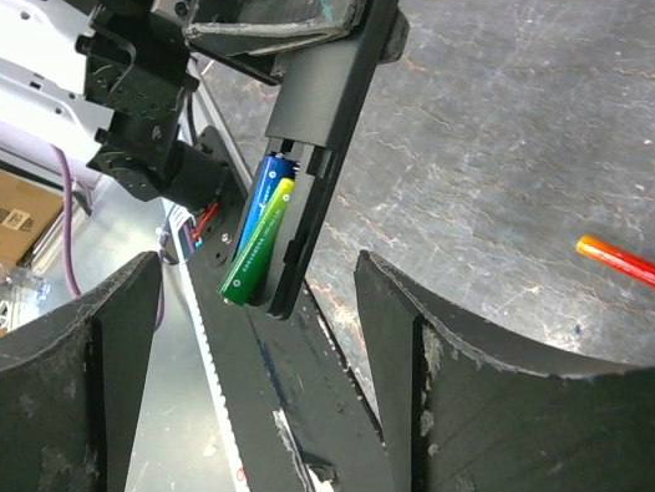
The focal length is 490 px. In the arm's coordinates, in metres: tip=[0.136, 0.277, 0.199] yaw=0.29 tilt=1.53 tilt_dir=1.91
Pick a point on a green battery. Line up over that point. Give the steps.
Green battery: pixel (249, 264)
Going straight down, the gripper lands at: (260, 264)
Error right in the picture ≈ -0.003 m
Error up in the picture ≈ 0.001 m
Picture right, in the arm's axes = (cos(yaw), sin(yaw)) = (cos(0.29), sin(0.29)) = (0.958, 0.286)
Picture up, in the arm's axes = (-sin(yaw), cos(yaw)) = (-0.286, 0.958)
Move = error right × picture right + error up × picture up = -0.003 × (0.958, 0.286) + 0.001 × (-0.286, 0.958) = (-0.003, 0.000) m
Target = tip + move = (0.136, 0.277) + (-0.003, 0.000) = (0.133, 0.277) m
Distance to move = √((-0.003)² + 0.000²) = 0.003 m
Lined up before the move (within 0.02 m)? 0.003 < 0.02, so yes
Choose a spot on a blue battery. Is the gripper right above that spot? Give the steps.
Blue battery: pixel (274, 170)
Going straight down, the gripper lands at: (260, 264)
Error right in the picture ≈ 0.009 m
Error up in the picture ≈ 0.031 m
Picture right, in the arm's axes = (cos(yaw), sin(yaw)) = (cos(0.29), sin(0.29)) = (0.958, 0.286)
Picture up, in the arm's axes = (-sin(yaw), cos(yaw)) = (-0.286, 0.958)
Move = error right × picture right + error up × picture up = 0.009 × (0.958, 0.286) + 0.031 × (-0.286, 0.958) = (0.000, 0.032) m
Target = tip + move = (0.136, 0.277) + (0.000, 0.032) = (0.136, 0.309) m
Distance to move = √(0.000² + 0.032²) = 0.032 m
Lined up (within 0.02 m)? 0.032 ≥ 0.02, so no
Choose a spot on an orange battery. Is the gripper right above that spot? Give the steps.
Orange battery: pixel (593, 248)
Going straight down, the gripper lands at: (260, 264)
Error right in the picture ≈ 0.065 m
Error up in the picture ≈ 0.050 m
Picture right, in the arm's axes = (cos(yaw), sin(yaw)) = (cos(0.29), sin(0.29)) = (0.958, 0.286)
Picture up, in the arm's axes = (-sin(yaw), cos(yaw)) = (-0.286, 0.958)
Move = error right × picture right + error up × picture up = 0.065 × (0.958, 0.286) + 0.050 × (-0.286, 0.958) = (0.048, 0.066) m
Target = tip + move = (0.136, 0.277) + (0.048, 0.066) = (0.184, 0.343) m
Distance to move = √(0.048² + 0.066²) = 0.082 m
Lined up (within 0.02 m)? 0.082 ≥ 0.02, so no
